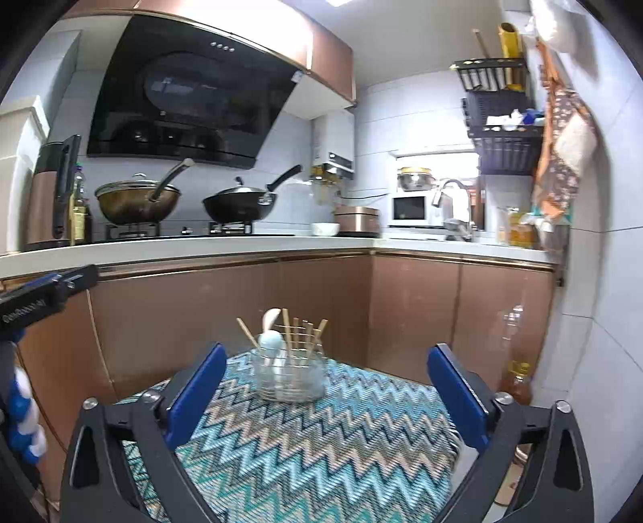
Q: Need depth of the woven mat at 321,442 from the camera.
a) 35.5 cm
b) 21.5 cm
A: a
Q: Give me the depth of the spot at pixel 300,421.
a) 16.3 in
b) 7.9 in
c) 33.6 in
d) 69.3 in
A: a
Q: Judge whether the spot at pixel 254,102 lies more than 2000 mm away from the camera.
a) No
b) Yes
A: a
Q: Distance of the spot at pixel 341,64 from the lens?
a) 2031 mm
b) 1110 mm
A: b
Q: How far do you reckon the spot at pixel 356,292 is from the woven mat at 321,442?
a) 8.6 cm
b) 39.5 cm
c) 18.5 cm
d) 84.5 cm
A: d
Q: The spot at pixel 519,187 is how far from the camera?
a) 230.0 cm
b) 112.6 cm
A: b
